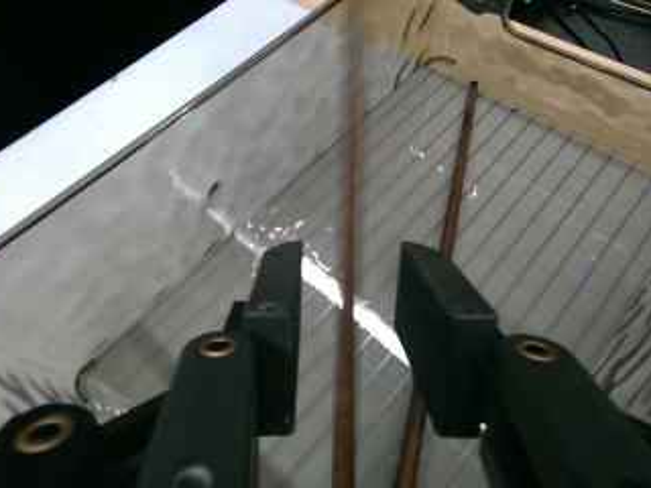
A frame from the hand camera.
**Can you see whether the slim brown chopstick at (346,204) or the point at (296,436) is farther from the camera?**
slim brown chopstick at (346,204)

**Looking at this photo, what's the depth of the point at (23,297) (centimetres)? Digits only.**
13.7

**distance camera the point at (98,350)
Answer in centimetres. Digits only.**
17.9

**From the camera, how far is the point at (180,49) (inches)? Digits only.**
10.8

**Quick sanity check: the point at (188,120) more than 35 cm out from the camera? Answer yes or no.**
no

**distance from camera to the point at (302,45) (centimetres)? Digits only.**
17.0

